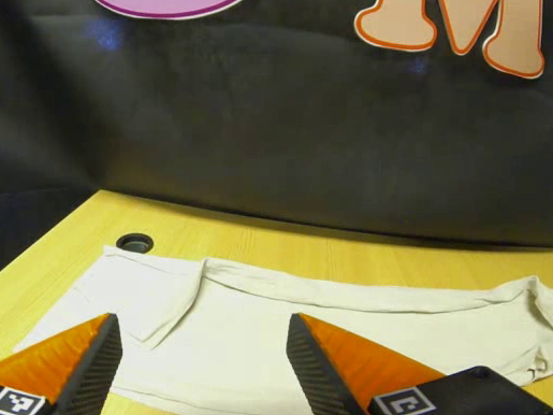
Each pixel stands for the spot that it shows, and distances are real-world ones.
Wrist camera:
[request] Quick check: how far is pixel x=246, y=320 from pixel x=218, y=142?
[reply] Approximately 262 millimetres.
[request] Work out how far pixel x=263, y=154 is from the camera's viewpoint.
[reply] It's about 454 millimetres away.
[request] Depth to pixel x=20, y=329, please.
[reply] Roughly 279 millimetres.
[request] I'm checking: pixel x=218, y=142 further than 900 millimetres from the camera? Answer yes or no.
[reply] no
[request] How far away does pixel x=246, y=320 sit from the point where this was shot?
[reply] Estimated at 358 millimetres.
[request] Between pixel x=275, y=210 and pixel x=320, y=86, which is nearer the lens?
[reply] Pixel x=320, y=86 is in front.
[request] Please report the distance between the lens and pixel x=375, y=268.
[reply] The camera is 473 millimetres from pixel x=375, y=268.
